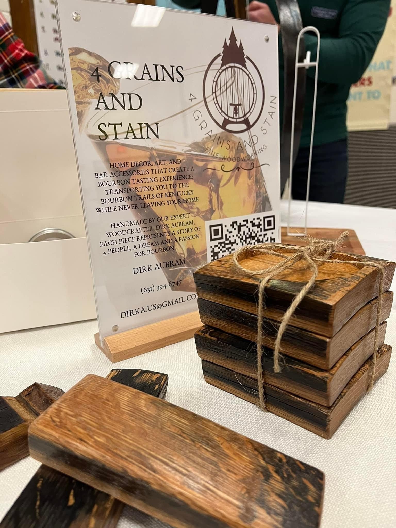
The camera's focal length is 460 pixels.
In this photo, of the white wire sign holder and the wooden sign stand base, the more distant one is the white wire sign holder.
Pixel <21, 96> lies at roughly forty-five centimetres from the camera.
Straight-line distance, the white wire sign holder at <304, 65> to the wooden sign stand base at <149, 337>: thirty-seven centimetres.
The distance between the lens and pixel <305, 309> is thirty centimetres.
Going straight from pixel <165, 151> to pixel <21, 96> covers sixteen centimetres.
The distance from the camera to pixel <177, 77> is forty-three centimetres.
